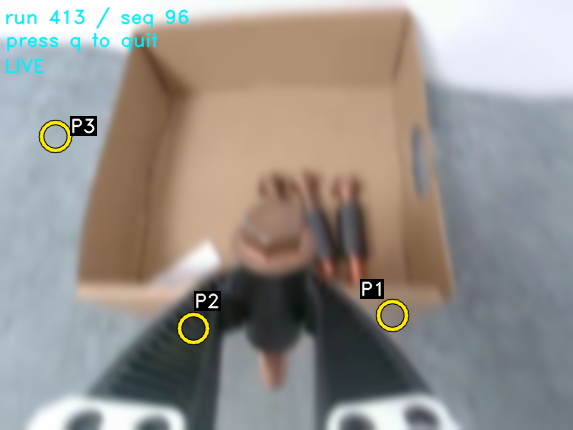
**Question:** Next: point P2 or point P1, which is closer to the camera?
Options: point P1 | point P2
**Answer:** point P2

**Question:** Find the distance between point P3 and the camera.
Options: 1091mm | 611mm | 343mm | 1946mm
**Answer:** 343mm

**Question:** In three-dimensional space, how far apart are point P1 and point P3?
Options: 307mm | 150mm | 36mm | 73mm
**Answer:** 307mm

